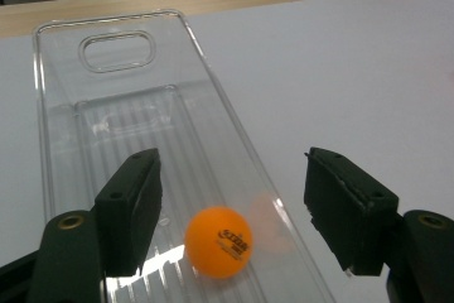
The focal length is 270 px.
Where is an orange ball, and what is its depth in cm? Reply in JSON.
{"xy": [218, 240], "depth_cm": 14.2}
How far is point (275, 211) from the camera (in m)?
0.20
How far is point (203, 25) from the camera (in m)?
0.31
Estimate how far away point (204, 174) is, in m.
0.21
